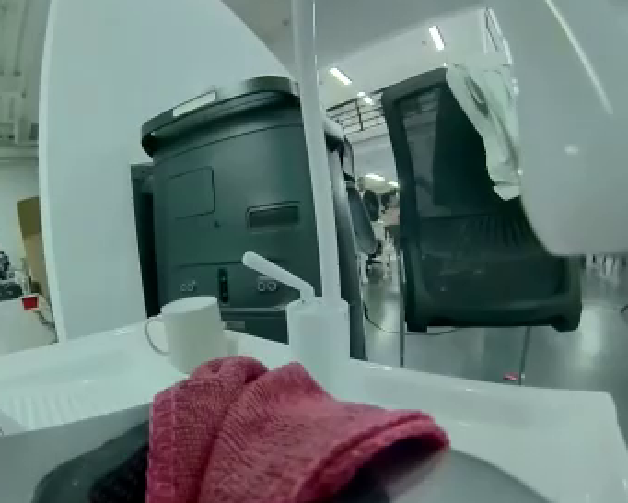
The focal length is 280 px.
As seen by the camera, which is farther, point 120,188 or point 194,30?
point 194,30

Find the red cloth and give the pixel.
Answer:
[262, 465]

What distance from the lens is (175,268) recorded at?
27.82 inches

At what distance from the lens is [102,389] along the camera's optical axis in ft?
1.004

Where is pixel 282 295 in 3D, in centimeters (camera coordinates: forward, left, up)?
(64.0, 6.9, -10.2)

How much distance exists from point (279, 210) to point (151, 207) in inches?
18.38

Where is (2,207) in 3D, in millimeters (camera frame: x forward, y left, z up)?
(1900, 3526, 580)

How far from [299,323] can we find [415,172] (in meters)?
0.580

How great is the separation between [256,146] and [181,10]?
2331 mm

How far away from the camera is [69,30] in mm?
481

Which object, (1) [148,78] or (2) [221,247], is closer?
(2) [221,247]

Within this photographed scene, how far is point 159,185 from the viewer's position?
2.341 feet

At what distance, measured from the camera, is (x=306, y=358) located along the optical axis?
241 mm

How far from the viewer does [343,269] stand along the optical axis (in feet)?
2.369

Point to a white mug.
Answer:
(185, 330)

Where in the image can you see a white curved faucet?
[511, 11]

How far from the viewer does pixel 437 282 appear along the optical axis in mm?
717

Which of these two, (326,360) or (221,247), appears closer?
(326,360)

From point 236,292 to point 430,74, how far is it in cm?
66.5

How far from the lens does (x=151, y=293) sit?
2.504 feet
